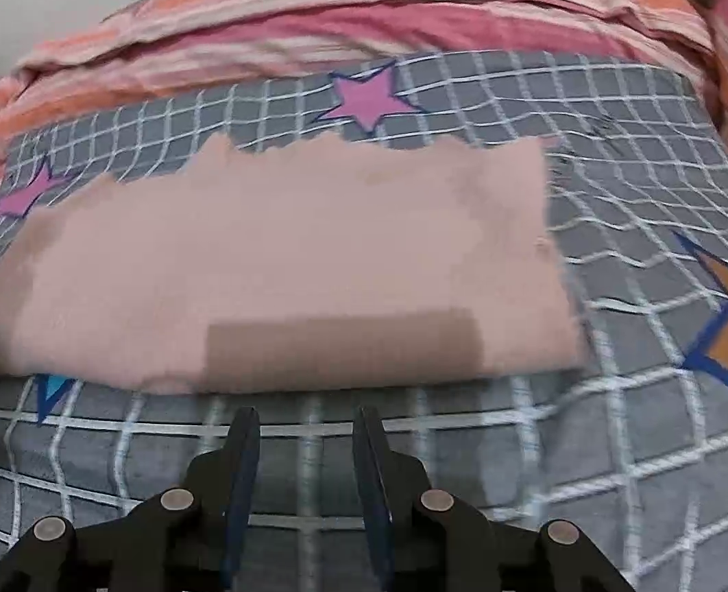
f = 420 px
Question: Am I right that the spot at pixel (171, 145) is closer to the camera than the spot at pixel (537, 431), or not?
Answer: no

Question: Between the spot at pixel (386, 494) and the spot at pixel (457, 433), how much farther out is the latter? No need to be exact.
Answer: 0.07 m

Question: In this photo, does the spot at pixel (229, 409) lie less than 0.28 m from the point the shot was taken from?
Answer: yes

